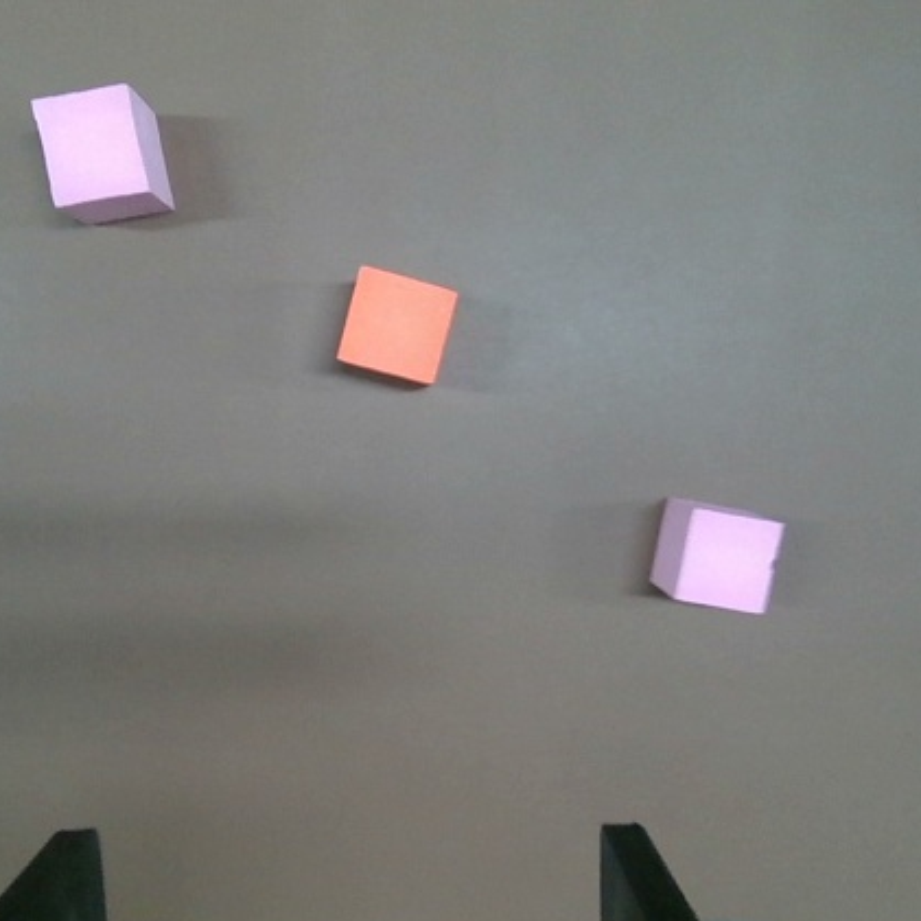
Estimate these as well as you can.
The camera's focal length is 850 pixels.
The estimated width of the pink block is 78 millimetres.
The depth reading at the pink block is 545 millimetres.
